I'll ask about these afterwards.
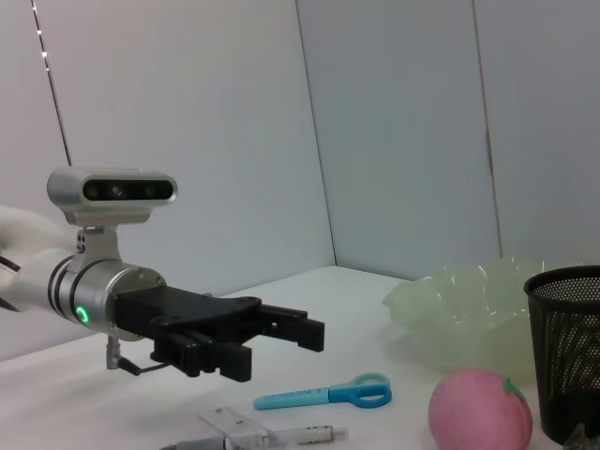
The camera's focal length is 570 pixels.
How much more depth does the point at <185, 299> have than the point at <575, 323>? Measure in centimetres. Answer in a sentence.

Depth difference is 5.8 cm.

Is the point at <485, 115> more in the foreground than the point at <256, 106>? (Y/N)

Y

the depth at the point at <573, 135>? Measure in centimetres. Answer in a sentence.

I'd estimate 56.5 cm.

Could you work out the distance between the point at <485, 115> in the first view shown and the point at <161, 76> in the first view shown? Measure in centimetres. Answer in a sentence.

It's about 47.8 cm.

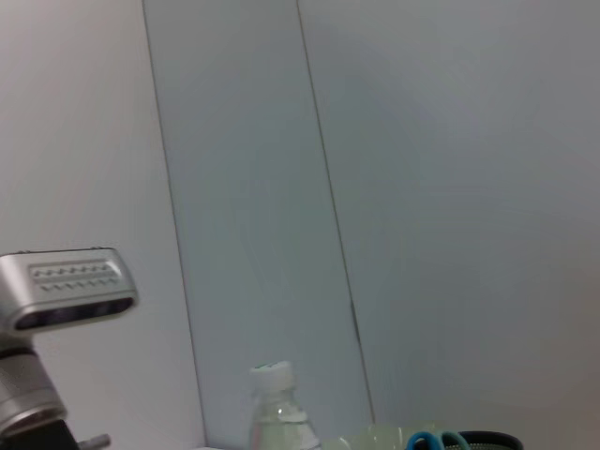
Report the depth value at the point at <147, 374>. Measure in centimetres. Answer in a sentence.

The point at <147, 374> sits about 91.0 cm away.

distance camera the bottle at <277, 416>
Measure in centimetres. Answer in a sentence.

The camera is 41.2 cm from the bottle at <277, 416>.

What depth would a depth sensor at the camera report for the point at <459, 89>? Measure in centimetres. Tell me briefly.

57.1 cm.

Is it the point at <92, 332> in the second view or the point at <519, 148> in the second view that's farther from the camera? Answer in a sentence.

The point at <92, 332> in the second view is further away.

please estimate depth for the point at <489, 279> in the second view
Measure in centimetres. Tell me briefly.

Roughly 56.2 cm.

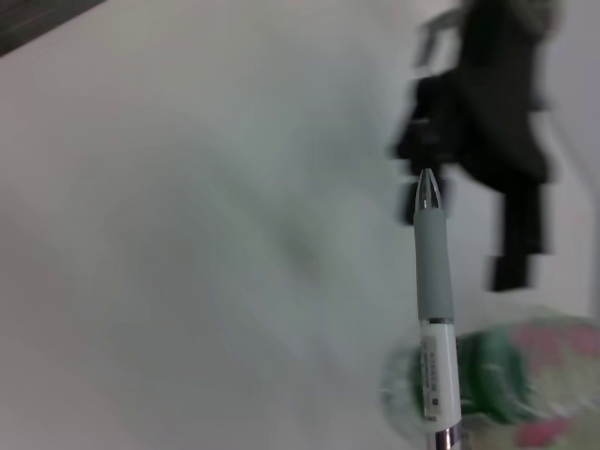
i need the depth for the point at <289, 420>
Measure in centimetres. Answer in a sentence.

Its depth is about 33.4 cm.

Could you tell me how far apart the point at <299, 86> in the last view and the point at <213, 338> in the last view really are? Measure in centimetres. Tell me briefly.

Close to 22.4 cm.

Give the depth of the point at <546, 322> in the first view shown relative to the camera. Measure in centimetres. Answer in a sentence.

Its depth is about 36.9 cm.

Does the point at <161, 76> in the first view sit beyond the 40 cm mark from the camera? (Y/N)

Y

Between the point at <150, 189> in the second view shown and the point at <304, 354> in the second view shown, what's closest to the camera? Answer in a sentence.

I'd say the point at <304, 354> in the second view shown.

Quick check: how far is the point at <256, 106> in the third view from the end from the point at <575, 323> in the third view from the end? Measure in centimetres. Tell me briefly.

About 67.8 cm apart.

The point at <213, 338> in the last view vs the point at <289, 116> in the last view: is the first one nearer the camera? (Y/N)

Y

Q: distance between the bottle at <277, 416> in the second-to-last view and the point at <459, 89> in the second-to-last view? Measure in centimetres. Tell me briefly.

About 36.2 cm.

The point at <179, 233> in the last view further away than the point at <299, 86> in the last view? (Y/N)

N

